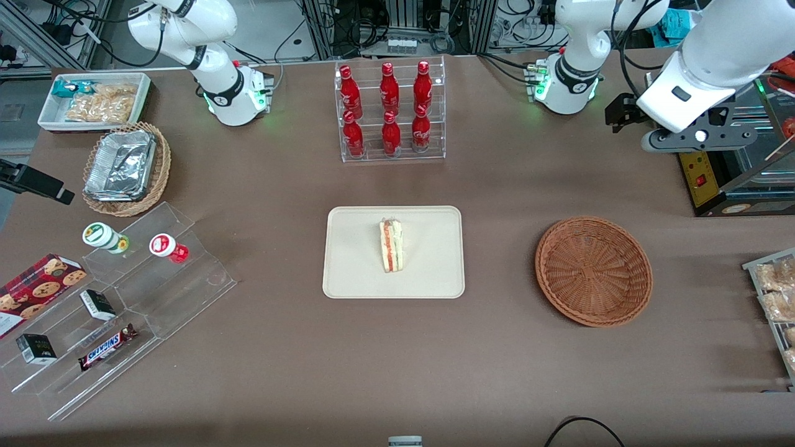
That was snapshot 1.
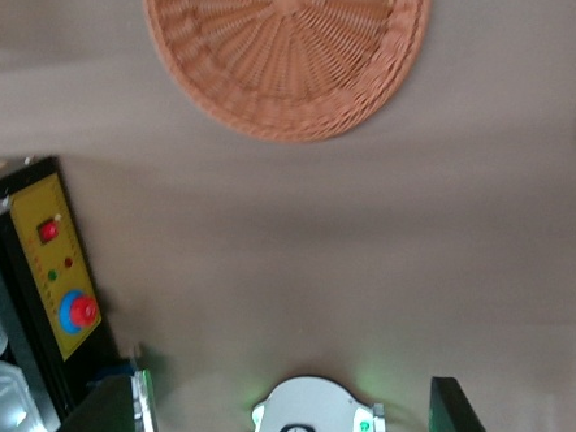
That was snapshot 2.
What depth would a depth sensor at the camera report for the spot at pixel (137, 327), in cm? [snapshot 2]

Roughly 78.3 centimetres.

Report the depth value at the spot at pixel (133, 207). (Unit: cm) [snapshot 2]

Roughly 70.2 centimetres.

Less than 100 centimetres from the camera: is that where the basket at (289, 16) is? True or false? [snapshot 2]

True.

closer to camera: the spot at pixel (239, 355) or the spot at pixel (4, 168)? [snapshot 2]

The spot at pixel (4, 168).

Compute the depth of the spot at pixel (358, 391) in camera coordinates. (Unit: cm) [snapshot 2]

Roughly 74.8 centimetres.

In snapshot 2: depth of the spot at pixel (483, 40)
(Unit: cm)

Roughly 53.2 centimetres.

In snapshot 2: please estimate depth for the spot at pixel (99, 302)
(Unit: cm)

Roughly 77.9 centimetres.

